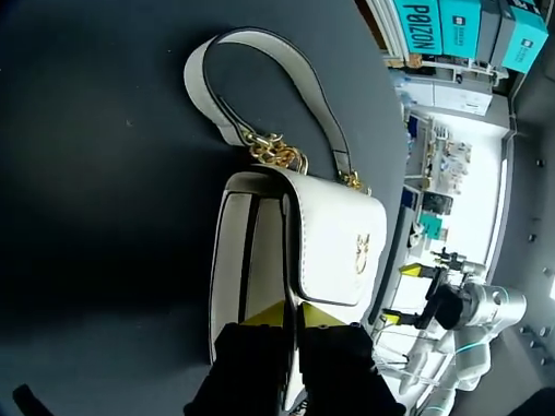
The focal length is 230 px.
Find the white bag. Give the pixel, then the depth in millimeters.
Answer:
(328, 236), 130 millimeters

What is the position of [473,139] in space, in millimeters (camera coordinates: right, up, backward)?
(4570, 1750, -3830)

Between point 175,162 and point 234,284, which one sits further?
point 234,284

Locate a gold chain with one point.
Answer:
(272, 151)

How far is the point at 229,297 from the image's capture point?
0.415 ft

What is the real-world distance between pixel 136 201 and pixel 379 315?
1.396 metres

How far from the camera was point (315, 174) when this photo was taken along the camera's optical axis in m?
0.209

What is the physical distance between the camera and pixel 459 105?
128.37 inches

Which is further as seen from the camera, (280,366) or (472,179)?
(472,179)

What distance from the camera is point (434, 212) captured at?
4215mm

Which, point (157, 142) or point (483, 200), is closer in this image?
point (157, 142)

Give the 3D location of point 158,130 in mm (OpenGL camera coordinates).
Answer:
(-53, 35, -90)

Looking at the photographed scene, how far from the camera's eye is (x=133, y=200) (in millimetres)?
87

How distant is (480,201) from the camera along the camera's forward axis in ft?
12.658

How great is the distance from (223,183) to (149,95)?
0.064 metres

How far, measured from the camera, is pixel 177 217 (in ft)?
0.351

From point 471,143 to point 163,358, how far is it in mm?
6257

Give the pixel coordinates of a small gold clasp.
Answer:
(363,252)

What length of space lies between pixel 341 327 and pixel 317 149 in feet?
0.518

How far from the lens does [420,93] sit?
3.497m
